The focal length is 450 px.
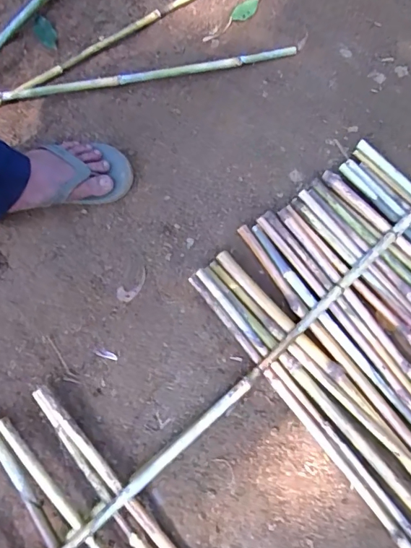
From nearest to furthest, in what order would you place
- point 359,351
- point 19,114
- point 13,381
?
point 359,351, point 13,381, point 19,114

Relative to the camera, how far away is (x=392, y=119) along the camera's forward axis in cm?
72.3

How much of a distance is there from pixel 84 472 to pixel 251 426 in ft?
0.790

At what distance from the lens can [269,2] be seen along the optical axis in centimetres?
81.1

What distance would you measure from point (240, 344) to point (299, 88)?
468 mm

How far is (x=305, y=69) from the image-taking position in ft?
2.542

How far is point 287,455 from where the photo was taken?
0.670 meters

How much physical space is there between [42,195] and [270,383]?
0.463 meters

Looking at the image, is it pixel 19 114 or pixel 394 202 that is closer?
pixel 394 202

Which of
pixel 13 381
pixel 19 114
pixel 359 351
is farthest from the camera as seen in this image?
pixel 19 114

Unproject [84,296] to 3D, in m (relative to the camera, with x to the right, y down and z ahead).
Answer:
(-0.190, 0.032, 0.744)

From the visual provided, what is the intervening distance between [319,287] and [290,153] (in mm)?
243

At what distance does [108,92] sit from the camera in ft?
2.659

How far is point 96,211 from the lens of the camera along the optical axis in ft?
2.514

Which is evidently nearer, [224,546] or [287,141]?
[224,546]

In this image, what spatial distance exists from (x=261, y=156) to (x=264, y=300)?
0.253 m

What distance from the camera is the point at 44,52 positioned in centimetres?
85.0

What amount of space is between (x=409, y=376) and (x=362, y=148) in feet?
1.199

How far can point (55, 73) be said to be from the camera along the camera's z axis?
82.2 centimetres

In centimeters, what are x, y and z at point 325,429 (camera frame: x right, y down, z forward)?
(17.9, 22.5, 65.9)

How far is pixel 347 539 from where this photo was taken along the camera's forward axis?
2.117 feet

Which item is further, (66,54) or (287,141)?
(66,54)

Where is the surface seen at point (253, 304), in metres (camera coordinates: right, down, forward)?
(0.077, 0.044, 0.687)
